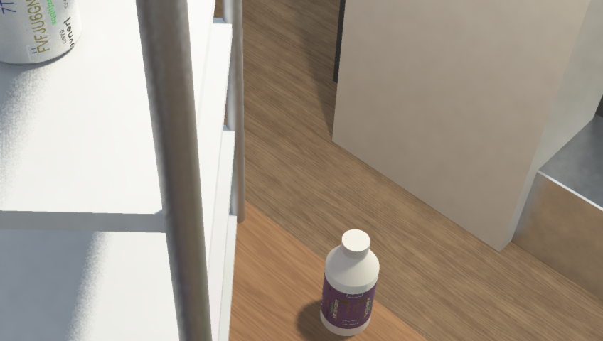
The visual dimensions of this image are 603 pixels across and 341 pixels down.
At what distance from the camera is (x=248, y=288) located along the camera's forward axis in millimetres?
927

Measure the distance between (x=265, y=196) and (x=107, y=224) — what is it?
5.895 feet

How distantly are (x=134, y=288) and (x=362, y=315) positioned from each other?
378 millimetres

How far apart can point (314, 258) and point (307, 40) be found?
1871mm

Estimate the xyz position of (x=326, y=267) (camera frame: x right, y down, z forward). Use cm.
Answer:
(2.7, 10.5, 83.3)

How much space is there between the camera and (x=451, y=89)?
1909mm

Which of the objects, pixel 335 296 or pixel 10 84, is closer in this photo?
pixel 10 84

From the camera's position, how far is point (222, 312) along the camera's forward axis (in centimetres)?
88.3

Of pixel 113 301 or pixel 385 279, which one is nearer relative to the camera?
pixel 113 301

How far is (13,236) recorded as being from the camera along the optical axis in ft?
1.882

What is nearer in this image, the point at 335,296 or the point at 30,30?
the point at 30,30

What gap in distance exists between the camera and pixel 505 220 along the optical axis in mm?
2010

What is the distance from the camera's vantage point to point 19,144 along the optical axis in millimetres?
433

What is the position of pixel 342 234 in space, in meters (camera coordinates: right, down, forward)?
(0.113, 0.175, 2.116)

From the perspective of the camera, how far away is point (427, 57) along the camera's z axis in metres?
1.912

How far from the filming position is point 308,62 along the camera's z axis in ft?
8.713

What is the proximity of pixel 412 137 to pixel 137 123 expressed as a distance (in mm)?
1703
